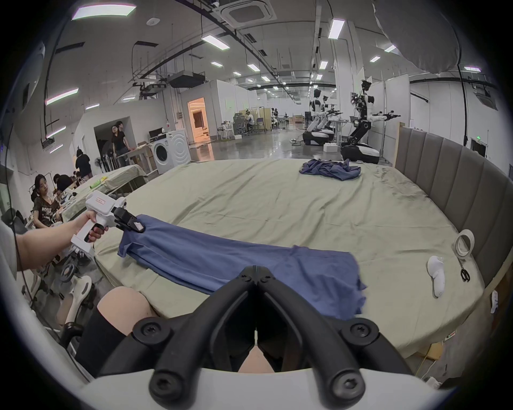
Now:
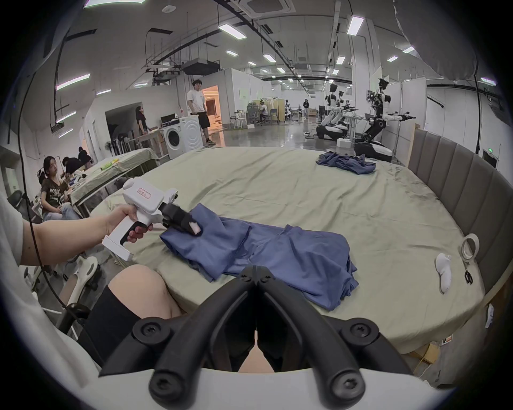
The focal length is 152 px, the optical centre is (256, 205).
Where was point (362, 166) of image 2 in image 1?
[347, 172]
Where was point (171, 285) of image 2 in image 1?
[155, 306]
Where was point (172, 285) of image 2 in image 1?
[156, 305]
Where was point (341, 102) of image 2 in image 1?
[326, 106]
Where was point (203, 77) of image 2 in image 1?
[190, 89]
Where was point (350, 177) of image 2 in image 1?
[333, 184]
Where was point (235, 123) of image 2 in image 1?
[223, 134]
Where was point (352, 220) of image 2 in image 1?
[335, 231]
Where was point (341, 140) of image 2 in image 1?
[327, 145]
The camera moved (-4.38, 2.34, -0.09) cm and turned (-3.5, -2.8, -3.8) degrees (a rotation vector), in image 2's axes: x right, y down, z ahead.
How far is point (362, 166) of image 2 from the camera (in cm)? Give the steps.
Match in image 1: (347, 172)
Lens distortion: too large to triangulate
Depth: about 72.5 cm
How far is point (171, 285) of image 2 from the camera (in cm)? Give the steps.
Match in image 1: (155, 306)
Lens distortion: too large to triangulate
Depth: about 27.4 cm
